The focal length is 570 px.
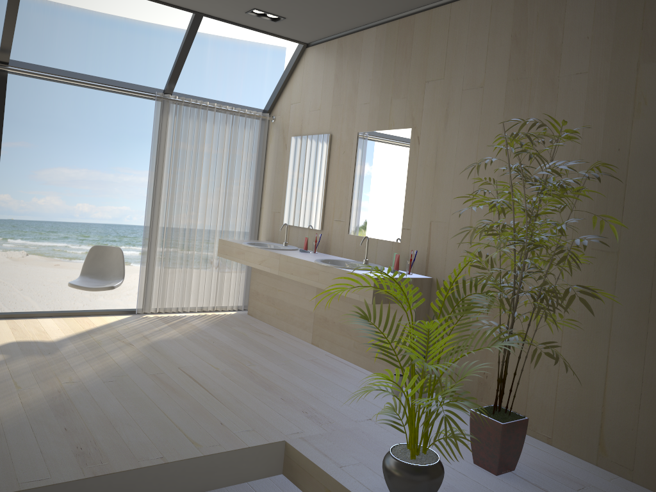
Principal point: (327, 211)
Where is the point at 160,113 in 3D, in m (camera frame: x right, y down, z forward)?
(-1.56, -0.92, 5.28)

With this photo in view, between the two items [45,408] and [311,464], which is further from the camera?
[45,408]

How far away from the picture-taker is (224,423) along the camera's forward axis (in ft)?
9.92

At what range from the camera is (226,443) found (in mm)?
2785

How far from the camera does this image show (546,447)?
123 inches

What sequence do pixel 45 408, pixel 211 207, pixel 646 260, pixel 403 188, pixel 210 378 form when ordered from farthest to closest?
pixel 211 207, pixel 403 188, pixel 210 378, pixel 45 408, pixel 646 260

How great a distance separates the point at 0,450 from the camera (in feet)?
8.21

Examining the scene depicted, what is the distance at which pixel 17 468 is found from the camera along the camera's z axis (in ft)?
7.74

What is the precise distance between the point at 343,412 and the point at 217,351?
1417 mm

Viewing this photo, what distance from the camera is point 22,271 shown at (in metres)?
14.0

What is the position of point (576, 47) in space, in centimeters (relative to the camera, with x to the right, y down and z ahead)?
(140, -93, 320)

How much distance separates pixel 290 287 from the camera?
5231 mm

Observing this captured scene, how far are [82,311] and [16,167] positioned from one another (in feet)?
33.9

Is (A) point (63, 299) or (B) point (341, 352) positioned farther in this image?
(A) point (63, 299)

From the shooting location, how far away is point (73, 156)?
47.1 feet

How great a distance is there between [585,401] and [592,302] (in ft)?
1.73

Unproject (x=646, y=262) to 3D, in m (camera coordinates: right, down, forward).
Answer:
(1.58, 0.25, 2.81)

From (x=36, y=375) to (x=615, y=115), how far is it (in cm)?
367

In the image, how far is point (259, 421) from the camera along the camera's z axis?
3094mm

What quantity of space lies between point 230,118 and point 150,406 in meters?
3.24

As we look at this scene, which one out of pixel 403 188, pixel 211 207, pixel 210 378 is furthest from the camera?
pixel 211 207

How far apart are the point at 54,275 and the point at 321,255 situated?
11.8 metres

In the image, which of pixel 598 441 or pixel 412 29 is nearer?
pixel 598 441
